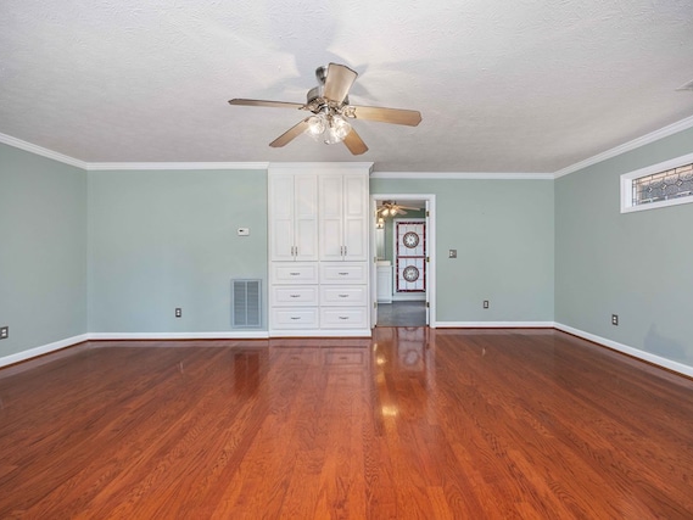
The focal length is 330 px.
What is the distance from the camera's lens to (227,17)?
68.3 inches

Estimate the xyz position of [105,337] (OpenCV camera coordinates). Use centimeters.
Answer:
(-322, 105, 456)

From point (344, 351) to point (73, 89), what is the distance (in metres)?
3.34

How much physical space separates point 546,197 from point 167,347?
5.70 metres

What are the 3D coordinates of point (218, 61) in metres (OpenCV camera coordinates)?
(-0.80, -1.25, 2.11)

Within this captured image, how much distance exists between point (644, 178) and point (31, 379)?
6.44 meters

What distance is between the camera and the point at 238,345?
4.25 m

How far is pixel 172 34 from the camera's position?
6.14ft

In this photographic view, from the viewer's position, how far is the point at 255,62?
210 centimetres

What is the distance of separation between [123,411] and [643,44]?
414 cm

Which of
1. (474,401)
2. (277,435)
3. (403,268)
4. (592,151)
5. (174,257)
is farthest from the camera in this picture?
(403,268)

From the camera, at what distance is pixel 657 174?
3275 mm

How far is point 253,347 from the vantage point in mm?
4132

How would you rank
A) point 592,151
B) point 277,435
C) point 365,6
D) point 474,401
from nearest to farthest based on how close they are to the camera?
point 365,6
point 277,435
point 474,401
point 592,151

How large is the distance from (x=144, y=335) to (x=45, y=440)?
262 centimetres

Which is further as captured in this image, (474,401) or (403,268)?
(403,268)

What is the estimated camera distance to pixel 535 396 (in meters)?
2.54

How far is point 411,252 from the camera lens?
8.19 metres

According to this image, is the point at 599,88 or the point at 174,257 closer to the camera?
the point at 599,88

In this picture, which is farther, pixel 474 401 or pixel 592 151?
pixel 592 151

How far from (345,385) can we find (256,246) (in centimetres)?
246

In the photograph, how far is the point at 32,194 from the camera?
12.5 ft

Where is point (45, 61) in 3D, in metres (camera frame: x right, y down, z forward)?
(-1.87, -1.24, 2.13)
